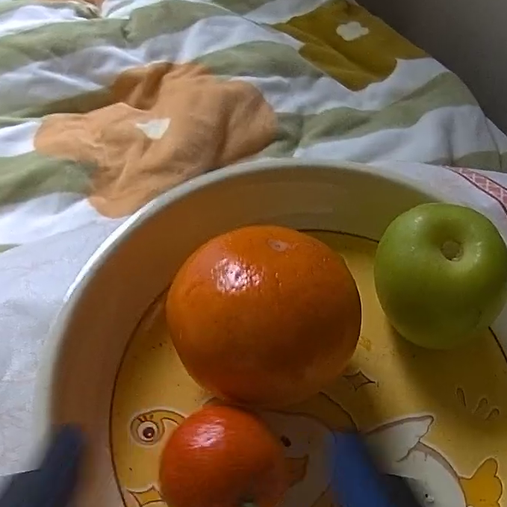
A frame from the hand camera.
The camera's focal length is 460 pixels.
Query: dist the small green apple @ (443,263) to the orange @ (264,308), in inches?
Result: 2.6
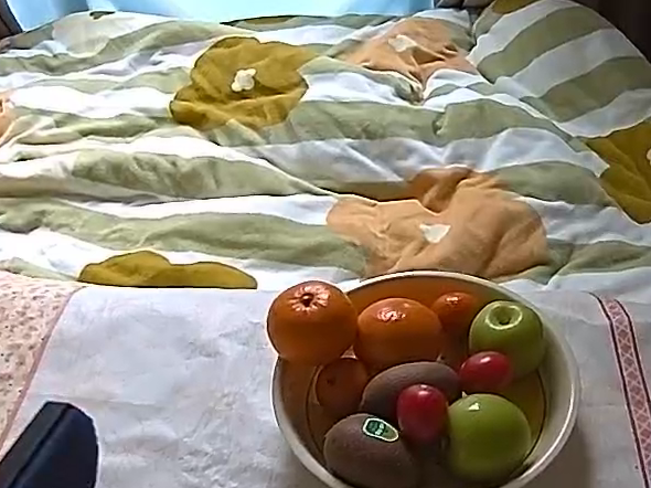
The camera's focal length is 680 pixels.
Query: dist the orange @ (311,320) to the striped flowered quilt @ (508,140), in inches?
Result: 24.3
